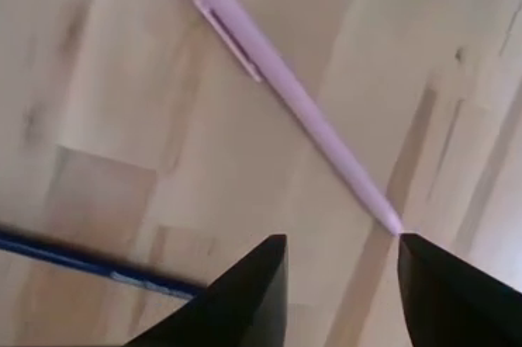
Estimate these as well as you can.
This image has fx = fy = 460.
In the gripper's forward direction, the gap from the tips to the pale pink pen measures 0.089 meters.
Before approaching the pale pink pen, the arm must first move 0.044 meters left and 0.056 meters up.
